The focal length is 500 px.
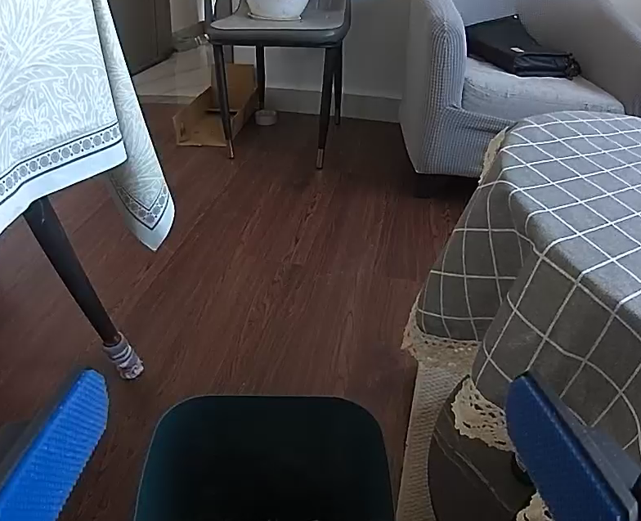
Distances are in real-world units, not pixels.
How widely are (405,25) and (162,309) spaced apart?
1.301 metres

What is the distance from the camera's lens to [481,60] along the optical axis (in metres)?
1.377

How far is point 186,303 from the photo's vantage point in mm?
1031

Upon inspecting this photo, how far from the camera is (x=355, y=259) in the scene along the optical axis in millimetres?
1170

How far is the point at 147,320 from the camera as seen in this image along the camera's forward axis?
983 mm

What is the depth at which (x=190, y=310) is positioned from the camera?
1.011 meters

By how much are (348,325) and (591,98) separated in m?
0.889

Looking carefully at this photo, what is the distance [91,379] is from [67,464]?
0.022 m

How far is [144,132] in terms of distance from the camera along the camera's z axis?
60.6cm

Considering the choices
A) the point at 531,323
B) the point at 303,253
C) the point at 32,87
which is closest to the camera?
the point at 531,323

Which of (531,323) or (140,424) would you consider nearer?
(531,323)

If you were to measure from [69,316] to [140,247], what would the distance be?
0.276 meters

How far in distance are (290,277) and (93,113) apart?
66.5 cm

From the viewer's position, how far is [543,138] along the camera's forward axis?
0.450 meters

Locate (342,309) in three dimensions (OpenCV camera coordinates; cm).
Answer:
(4.6, 10.1, 102.8)

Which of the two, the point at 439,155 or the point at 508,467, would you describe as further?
the point at 439,155

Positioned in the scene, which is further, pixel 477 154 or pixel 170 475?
pixel 477 154

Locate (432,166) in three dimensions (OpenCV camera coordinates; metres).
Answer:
(0.296, -0.246, 1.293)

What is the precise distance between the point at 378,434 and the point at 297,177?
3.697ft

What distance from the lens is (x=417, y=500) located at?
67.6 centimetres

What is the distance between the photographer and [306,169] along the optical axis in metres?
1.539

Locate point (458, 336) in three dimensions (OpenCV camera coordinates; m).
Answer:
(0.129, 0.072, 0.456)

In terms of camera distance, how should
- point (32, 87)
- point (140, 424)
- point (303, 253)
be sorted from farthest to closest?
point (303, 253), point (140, 424), point (32, 87)
